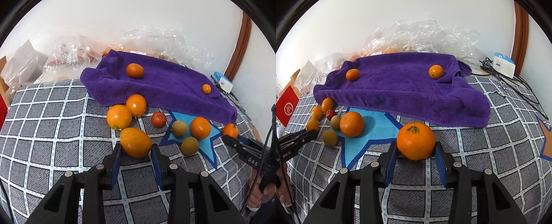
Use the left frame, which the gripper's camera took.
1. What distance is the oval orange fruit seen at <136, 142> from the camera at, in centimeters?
The oval orange fruit seen at <136, 142> sits about 10.2 centimeters away.
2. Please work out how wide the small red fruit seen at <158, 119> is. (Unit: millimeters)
Something like 23 millimeters.
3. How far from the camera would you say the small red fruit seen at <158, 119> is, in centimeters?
The depth is 14.6 centimeters.
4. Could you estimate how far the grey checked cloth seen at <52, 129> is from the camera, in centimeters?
It's 11.7 centimeters away.
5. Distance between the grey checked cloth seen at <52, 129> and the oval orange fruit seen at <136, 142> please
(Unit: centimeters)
That's roughly 12.2 centimeters.
